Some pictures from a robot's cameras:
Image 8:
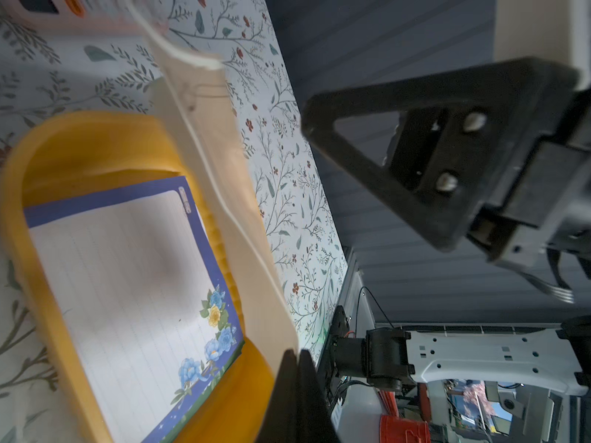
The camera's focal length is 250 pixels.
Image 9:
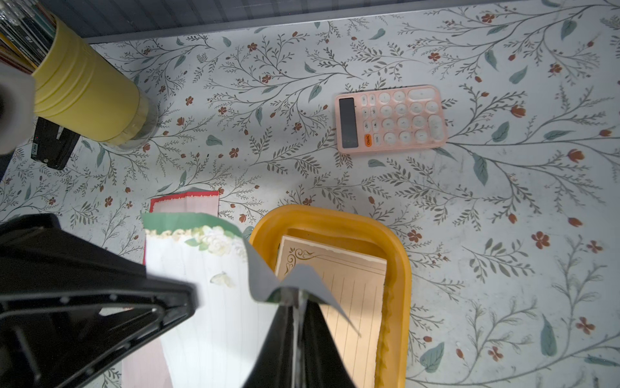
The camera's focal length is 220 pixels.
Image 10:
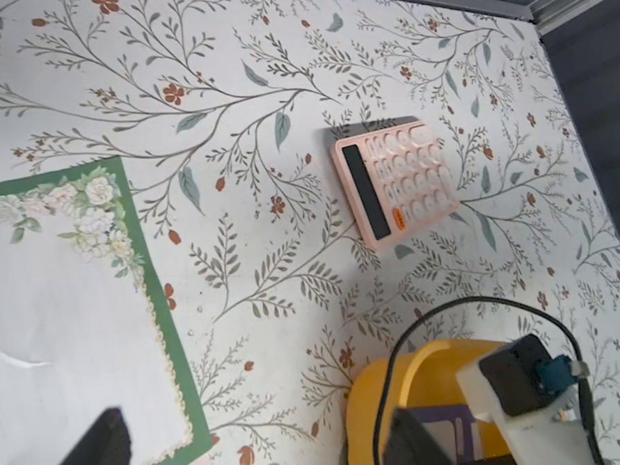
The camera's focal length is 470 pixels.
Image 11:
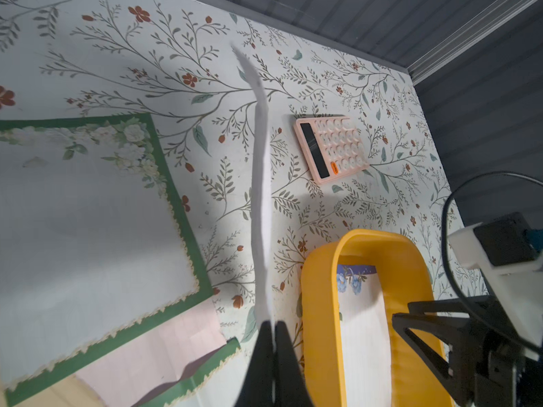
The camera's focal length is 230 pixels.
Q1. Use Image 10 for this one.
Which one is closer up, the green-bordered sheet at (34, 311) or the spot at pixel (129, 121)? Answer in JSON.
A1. {"answer": "green-bordered sheet at (34, 311)"}

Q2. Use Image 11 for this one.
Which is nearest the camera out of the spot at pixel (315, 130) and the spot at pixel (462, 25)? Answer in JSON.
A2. {"answer": "spot at pixel (315, 130)"}

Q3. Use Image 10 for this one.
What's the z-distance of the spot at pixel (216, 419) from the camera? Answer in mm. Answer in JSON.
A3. {"answer_mm": 288}

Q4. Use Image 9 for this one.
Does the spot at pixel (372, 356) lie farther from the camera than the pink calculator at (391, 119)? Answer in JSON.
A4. {"answer": false}

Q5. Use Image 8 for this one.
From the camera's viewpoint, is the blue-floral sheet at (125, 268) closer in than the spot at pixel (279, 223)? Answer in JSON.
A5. {"answer": true}

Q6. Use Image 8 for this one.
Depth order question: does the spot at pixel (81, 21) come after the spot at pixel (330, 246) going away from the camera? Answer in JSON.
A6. {"answer": false}

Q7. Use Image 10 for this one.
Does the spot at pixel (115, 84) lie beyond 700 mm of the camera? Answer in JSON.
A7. {"answer": false}

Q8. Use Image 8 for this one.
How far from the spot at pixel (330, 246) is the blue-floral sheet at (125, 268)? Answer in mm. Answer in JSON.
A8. {"answer_mm": 444}

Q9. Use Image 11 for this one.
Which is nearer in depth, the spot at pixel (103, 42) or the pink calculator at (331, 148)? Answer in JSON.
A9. {"answer": "spot at pixel (103, 42)"}

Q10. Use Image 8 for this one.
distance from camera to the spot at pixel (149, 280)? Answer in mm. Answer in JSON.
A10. {"answer_mm": 189}

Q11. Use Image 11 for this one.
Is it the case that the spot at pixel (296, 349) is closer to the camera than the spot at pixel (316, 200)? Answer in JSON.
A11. {"answer": true}

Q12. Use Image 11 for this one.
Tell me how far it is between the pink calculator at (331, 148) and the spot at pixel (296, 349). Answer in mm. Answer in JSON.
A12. {"answer_mm": 236}

